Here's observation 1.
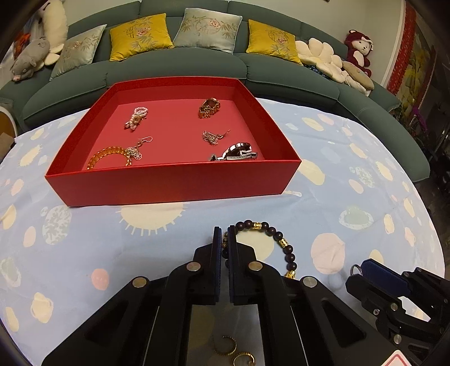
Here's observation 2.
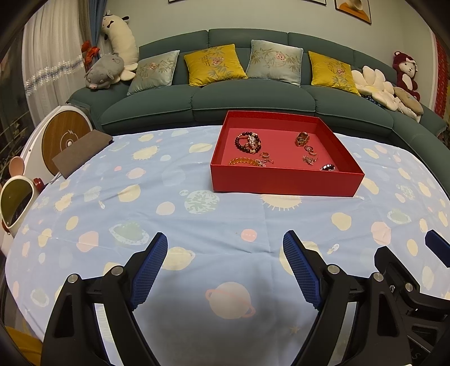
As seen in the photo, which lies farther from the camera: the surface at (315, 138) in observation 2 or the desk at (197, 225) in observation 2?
The surface at (315, 138) in observation 2.

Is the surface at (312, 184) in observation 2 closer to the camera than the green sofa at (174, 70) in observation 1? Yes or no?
Yes.

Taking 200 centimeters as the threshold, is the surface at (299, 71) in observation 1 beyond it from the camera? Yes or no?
No.

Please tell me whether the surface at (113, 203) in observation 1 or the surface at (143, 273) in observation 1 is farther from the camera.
The surface at (113, 203) in observation 1.

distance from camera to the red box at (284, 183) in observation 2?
23.7 centimeters.

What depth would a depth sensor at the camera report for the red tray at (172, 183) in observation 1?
13.5 centimeters.

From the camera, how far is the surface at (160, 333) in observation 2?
12.1 centimeters.

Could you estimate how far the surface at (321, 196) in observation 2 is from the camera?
24.5 centimeters.

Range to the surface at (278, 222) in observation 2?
21.8 centimeters.

